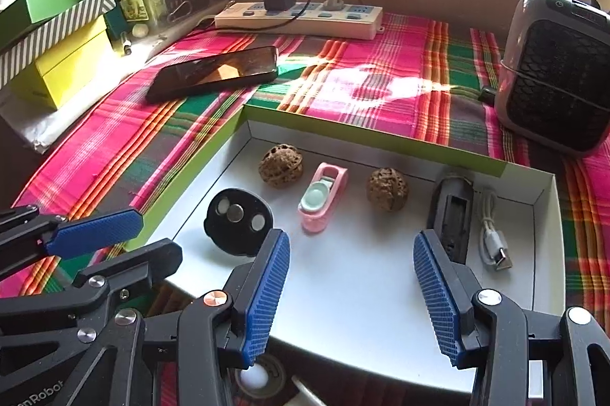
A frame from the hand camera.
From this vantage point, how far off is the walnut @ <280, 166>? [cm] Round it. Leave out the unit.
Answer: 21
Find the distance between the phone @ <241, 69> and the camera. [cm] Round it. Leave out the unit.
Answer: 33
What is the depth value of the power strip @ <361, 22>? [cm] Round it. Leave out the unit.
Answer: 39
